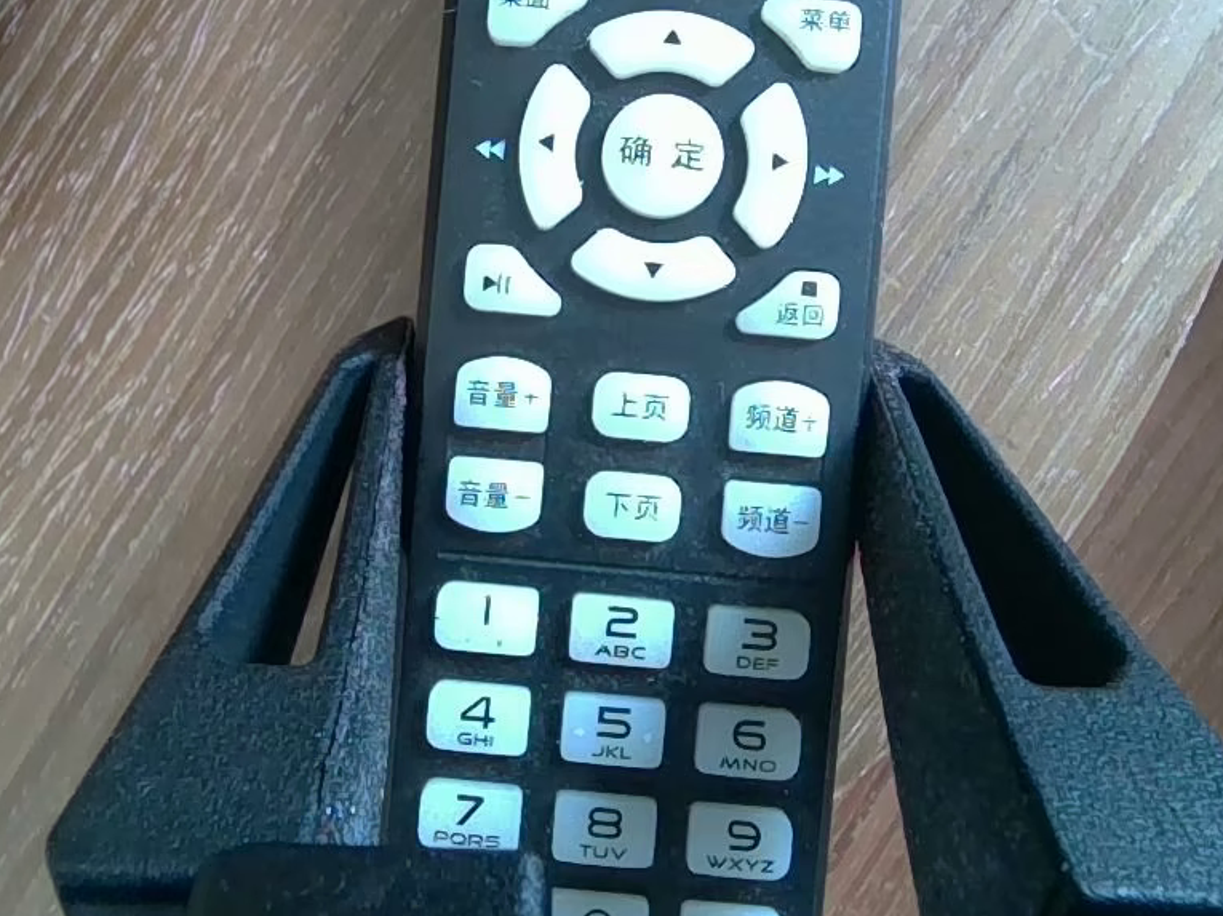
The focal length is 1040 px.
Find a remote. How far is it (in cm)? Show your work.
Position in the image: (648, 285)
Opposite edges: (417, 349), (864, 388)
Size in the image = √((864 − 417)² + (388 − 349)²) = 449 px
Actual size ≈ 4.3 cm
Depth = focal length × actual size / size in the image = 1040 × 4.3 / 449 = 10.0 cm
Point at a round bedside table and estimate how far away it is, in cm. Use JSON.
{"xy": [2, 478], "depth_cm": 14.3}
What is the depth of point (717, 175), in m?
0.097
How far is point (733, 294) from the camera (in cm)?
9.8
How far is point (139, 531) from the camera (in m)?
0.143
